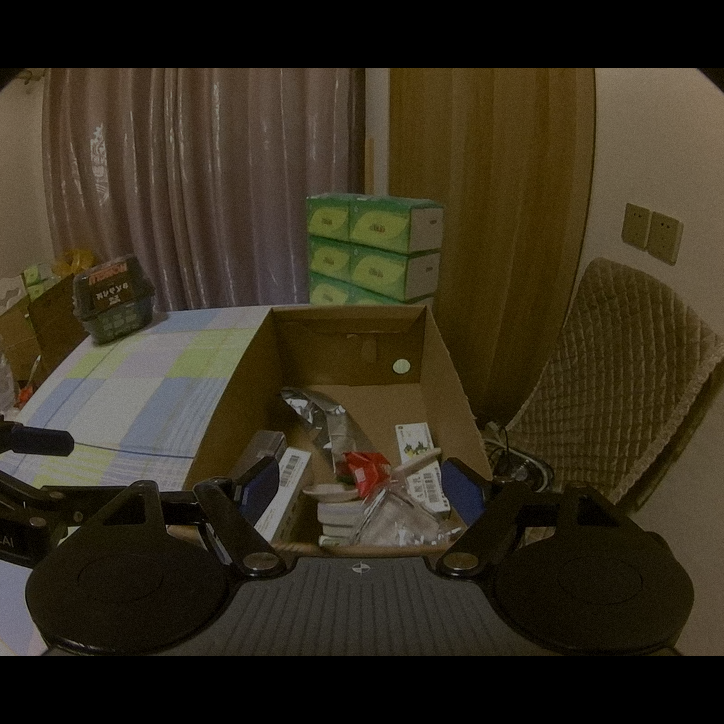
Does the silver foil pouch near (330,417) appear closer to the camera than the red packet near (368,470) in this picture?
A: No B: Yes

A

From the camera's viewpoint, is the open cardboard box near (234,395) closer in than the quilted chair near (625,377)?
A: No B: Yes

B

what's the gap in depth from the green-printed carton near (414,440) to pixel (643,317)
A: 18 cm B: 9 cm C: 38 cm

B

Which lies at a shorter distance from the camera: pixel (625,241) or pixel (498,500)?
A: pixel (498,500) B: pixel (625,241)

A

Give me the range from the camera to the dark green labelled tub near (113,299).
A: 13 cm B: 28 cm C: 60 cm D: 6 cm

C

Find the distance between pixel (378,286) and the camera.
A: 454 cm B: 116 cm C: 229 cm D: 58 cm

D

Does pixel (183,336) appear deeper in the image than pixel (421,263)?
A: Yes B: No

A

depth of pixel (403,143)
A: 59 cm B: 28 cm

A

